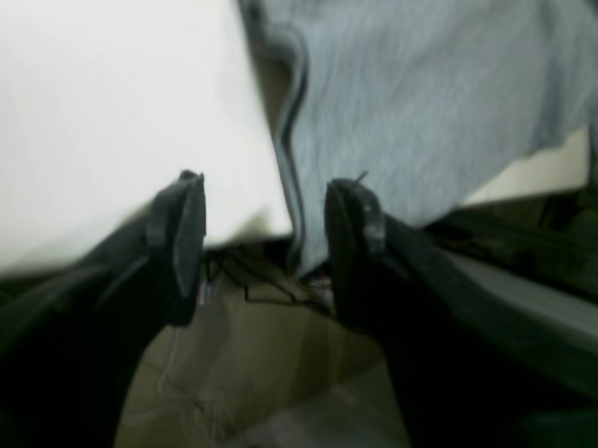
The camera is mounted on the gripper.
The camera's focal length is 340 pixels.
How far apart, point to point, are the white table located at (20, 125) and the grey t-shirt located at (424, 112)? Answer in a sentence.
Going straight from the white table located at (20, 125) to the grey t-shirt located at (424, 112) covers 19.3 cm.
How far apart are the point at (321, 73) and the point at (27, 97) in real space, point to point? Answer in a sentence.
The direct distance between the point at (321, 73) and the point at (27, 97) works out to 11.2 cm.
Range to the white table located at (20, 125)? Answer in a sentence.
The range from the camera to the white table located at (20, 125) is 9.3 cm.
